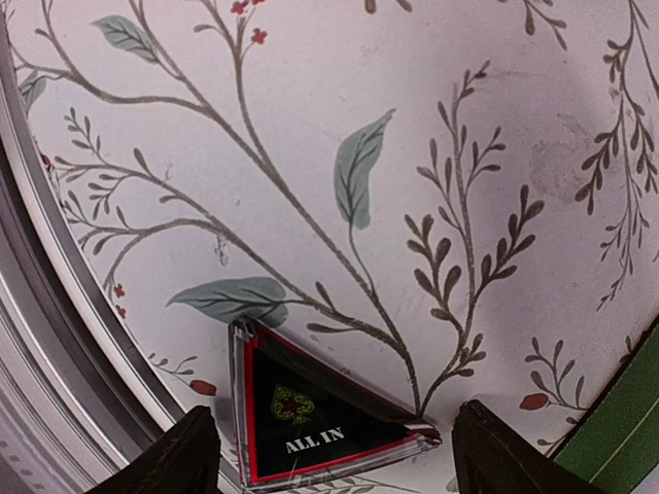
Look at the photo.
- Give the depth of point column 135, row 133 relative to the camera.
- 79 millimetres
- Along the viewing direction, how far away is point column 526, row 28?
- 68 millimetres
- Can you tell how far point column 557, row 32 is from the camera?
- 67 millimetres
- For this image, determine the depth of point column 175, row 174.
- 81 millimetres
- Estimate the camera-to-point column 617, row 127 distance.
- 71 millimetres
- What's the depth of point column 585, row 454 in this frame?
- 95 millimetres
